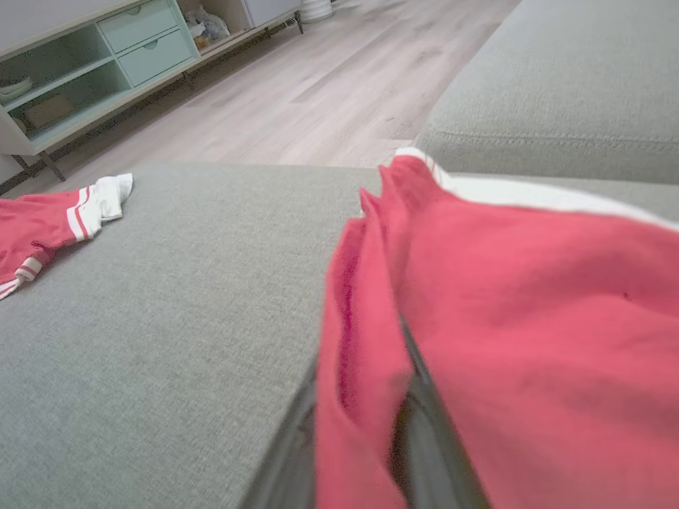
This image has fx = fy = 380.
Distance of the point at 616,28 from the lens? I need it in centimetres. Answer in JSON.
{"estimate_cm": 47.8}
Report the depth value at the point at 322,14. I need it in centimetres. Answer in JSON.
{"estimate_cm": 296.1}
From where the camera is, is the point at 255,203 the more distant one compared to the point at 75,319? Answer in JSON.
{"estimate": true}
How far off is the point at 548,166 from whoever took this picture? I need it in centimetres. Answer in JSON.
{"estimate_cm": 40.3}
